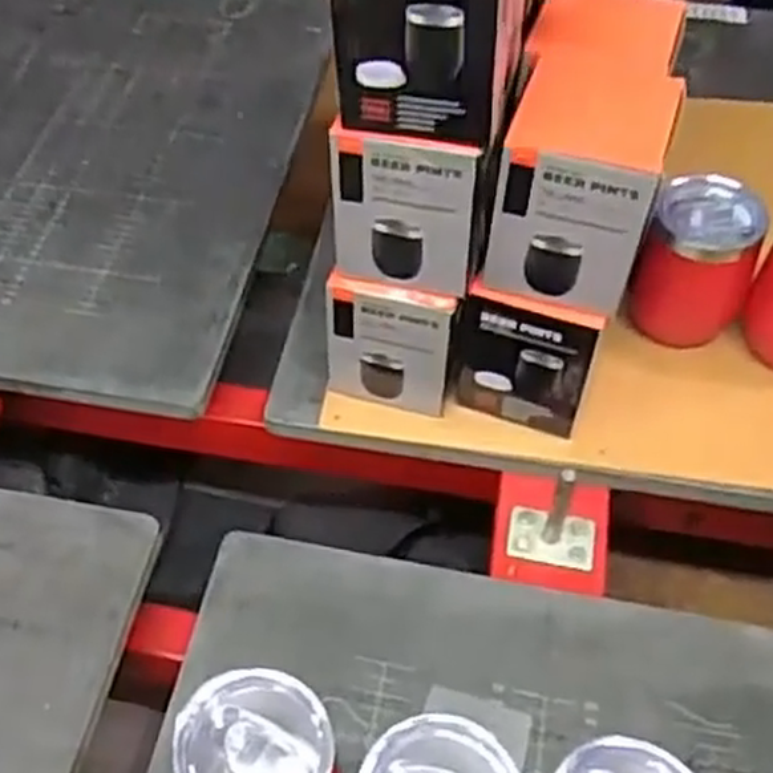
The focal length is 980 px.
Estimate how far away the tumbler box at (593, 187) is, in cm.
60.8
